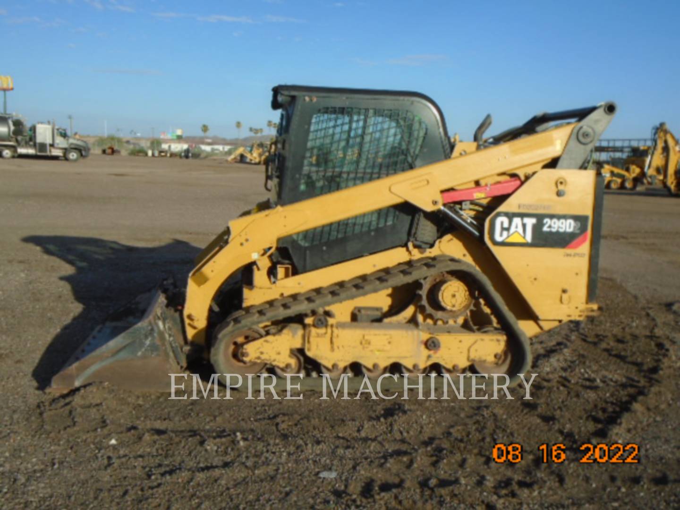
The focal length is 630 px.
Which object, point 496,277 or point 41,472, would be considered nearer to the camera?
point 41,472

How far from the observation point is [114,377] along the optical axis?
16.7 feet

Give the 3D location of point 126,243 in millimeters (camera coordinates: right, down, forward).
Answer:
(-3880, -202, 11516)

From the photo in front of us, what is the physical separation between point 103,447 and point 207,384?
1259mm

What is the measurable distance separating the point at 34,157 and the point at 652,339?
133 ft

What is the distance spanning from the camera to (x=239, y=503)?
3631 millimetres

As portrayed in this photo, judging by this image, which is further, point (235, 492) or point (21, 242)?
point (21, 242)

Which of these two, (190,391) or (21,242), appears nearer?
(190,391)

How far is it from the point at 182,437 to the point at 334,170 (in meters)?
2.44

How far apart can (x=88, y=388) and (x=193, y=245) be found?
678 centimetres

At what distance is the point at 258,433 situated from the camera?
4.51 meters

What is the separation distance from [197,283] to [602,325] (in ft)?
16.0

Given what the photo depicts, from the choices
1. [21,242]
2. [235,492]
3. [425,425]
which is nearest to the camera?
[235,492]

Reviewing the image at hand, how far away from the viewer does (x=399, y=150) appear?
5.38 metres

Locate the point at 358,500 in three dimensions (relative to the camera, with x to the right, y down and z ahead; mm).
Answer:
(108, 1428, 3678)

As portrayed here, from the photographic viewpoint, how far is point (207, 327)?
5.47 metres

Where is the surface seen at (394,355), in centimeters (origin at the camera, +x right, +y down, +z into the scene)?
(44, 83, 520)

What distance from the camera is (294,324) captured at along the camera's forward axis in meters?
5.19

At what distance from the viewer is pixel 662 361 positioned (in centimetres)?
627

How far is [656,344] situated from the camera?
679cm

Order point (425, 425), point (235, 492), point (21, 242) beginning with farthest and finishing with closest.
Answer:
1. point (21, 242)
2. point (425, 425)
3. point (235, 492)

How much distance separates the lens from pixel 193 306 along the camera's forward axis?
5.37 metres

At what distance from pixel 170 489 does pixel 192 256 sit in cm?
700
